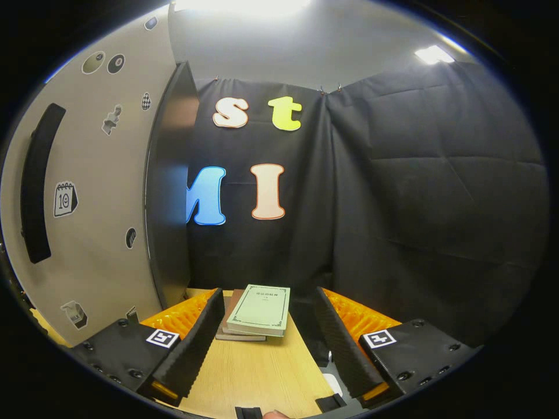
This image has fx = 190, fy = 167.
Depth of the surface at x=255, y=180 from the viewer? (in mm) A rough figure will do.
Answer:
approximately 813 mm
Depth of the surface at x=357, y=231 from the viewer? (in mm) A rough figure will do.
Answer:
approximately 729 mm
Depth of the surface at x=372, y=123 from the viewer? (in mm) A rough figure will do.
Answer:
approximately 641 mm
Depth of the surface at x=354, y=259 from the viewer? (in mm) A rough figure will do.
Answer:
approximately 729 mm
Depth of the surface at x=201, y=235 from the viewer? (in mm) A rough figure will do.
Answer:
approximately 764 mm
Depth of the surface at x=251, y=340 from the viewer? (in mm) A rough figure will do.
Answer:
approximately 410 mm
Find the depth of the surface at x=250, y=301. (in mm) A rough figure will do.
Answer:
approximately 494 mm
